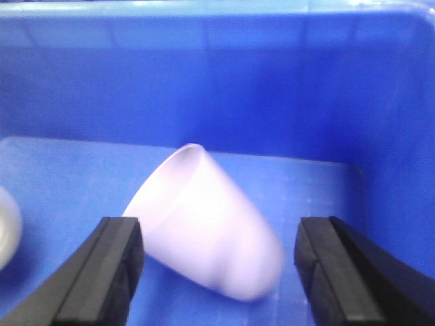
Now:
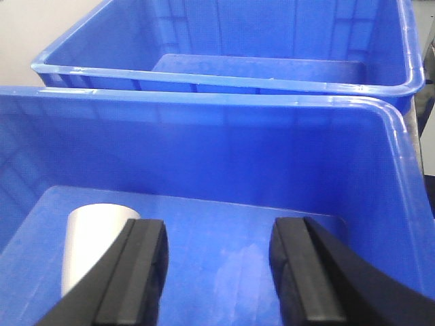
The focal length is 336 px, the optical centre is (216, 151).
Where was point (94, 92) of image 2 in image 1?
[25, 6]
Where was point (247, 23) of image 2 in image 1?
out of view
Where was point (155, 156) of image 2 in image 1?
[121, 96]
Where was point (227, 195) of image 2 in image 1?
[216, 144]
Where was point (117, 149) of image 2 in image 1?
[71, 89]
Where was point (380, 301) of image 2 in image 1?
on the gripper
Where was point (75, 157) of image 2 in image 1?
[23, 100]
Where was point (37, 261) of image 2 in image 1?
out of view
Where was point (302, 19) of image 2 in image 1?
out of view
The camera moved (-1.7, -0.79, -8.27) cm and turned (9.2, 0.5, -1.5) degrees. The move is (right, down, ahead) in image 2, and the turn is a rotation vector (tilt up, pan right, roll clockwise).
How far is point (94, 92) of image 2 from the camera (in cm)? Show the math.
Same point in image 1: (25, 6)
Lens distortion: small
With the camera's turn undone = (25, 6) rotated by (-9.2, -0.5, 1.5) degrees = (35, 61)
Parallax in x = 35 - 94 = -59 px
Pixels from centre = 35 - 216 = -181 px
Depth = (focal length × move right - pixels from centre × move ahead) / parallax = (336 × (-1.7) - (-181) × (-8.27)) / (-59) = (-571.2 - 1496.87) / (-59) = -2068.07 / (-59) = 35.1 cm
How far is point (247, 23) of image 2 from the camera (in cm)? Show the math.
Same point in image 1: out of view, so can't triangulate
Estimated depth ≈ 60.9 cm
